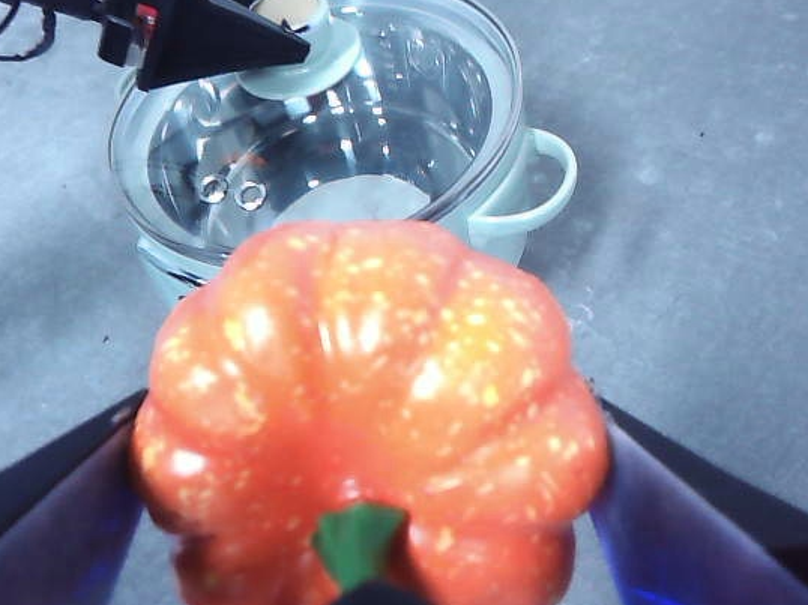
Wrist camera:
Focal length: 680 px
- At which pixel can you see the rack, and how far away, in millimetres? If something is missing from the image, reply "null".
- null
